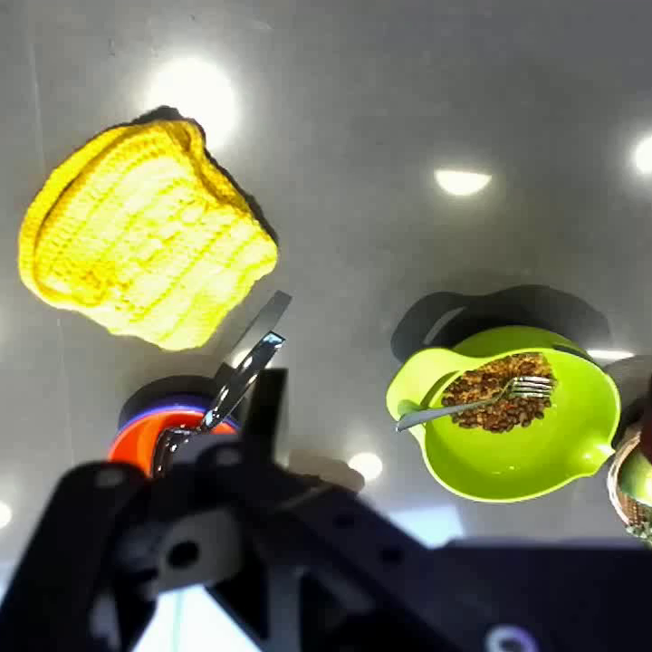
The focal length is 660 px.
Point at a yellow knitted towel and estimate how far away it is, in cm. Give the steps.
Pixel: (148, 245)
Opposite edges: (64, 162), (227, 313)
Apparent size = sqrt((227 - 64)^2 + (313 - 162)^2) = 222 px
Real size: about 17.7 cm
Distance = focal length * real size / apparent size = 660 * 17.7 / 222 = 52.6 cm
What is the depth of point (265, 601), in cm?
10.2
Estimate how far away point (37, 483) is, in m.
0.70
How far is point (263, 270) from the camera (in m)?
0.58
